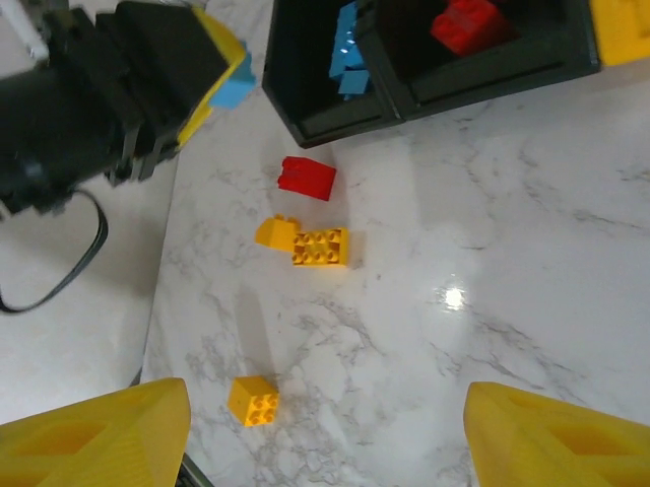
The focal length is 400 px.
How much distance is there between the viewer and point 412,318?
29.0cm

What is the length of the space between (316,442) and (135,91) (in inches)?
11.81

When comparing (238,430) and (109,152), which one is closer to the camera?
(109,152)

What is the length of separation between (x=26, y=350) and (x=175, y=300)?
0.250 metres

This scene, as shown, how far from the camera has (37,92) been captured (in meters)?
0.178

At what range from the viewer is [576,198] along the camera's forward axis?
221mm

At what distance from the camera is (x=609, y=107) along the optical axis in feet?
0.707

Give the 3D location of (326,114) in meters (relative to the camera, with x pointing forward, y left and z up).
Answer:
(0.331, -0.001, 0.110)

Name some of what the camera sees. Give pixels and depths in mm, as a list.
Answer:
- red lego (307,178): 358 mm

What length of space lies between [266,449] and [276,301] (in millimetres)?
146

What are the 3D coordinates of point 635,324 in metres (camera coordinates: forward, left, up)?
(0.194, -0.152, -0.038)

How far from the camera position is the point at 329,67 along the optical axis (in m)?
0.383

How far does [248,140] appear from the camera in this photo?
0.515 metres

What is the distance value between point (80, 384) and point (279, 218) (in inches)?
21.09

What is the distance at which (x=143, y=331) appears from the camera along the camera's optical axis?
29.19 inches

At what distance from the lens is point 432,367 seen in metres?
0.273

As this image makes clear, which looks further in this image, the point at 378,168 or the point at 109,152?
the point at 378,168

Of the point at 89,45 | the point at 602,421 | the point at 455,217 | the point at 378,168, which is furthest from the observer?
the point at 378,168
